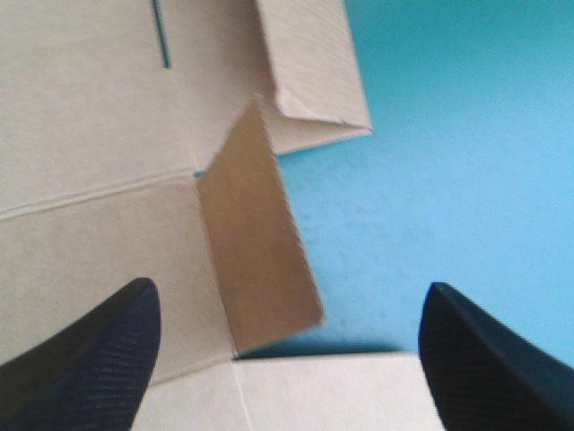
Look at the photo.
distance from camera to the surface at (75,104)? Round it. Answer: Approx. 23 cm
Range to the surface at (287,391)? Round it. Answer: Approx. 24 cm
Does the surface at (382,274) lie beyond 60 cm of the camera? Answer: No
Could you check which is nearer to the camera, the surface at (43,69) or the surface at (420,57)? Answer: The surface at (43,69)
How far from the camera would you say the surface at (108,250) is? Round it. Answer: Approx. 23 cm
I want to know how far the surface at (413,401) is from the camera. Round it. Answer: Approx. 25 cm
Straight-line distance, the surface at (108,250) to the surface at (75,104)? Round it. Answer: Approx. 8 cm
